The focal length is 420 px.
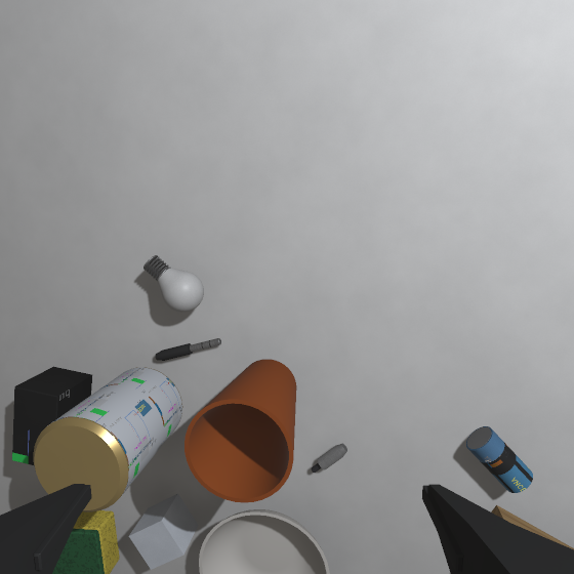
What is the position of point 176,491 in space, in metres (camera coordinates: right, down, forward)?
(-0.109, 0.203, 0.421)

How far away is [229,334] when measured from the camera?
386mm

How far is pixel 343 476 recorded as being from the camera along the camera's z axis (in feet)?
1.291

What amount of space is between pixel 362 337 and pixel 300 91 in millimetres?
211

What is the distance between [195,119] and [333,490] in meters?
0.356

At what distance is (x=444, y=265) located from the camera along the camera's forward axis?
1.148 ft

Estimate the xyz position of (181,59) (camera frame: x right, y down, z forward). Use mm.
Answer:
(-87, -188, 352)

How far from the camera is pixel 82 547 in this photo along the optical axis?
40.7 centimetres

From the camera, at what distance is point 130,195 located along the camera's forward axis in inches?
14.86

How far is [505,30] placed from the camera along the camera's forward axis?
316 millimetres

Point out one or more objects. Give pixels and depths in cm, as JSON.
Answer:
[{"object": "battery", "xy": [499, 459], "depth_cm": 34.4}, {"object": "bowl", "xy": [260, 546], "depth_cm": 41.4}, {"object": "can", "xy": [109, 436], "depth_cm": 29.7}, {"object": "bulb", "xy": [175, 285], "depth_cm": 34.9}, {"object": "cup", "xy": [245, 435], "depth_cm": 35.1}, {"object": "plug", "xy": [186, 350], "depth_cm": 38.4}]

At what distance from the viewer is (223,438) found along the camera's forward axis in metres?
0.332

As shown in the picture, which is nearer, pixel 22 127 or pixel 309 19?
pixel 309 19

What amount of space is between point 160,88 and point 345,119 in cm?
15.9

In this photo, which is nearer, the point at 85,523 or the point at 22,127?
the point at 22,127

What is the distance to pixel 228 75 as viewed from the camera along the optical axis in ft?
1.145

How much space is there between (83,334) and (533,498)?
0.436m

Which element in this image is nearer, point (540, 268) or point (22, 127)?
point (540, 268)
